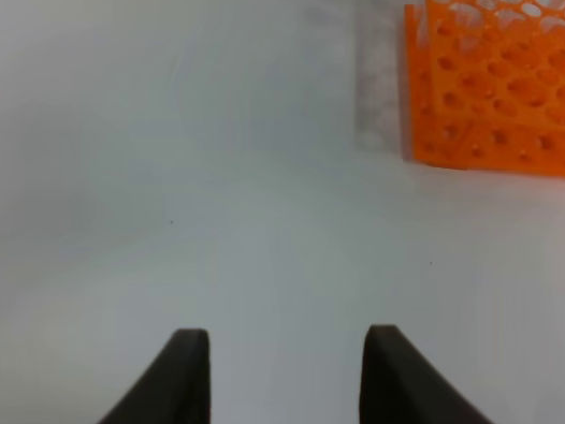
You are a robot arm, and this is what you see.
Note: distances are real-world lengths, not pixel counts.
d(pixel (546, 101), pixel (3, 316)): 39.8 cm
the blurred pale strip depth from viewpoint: 54.0 cm
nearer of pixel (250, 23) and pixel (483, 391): pixel (483, 391)
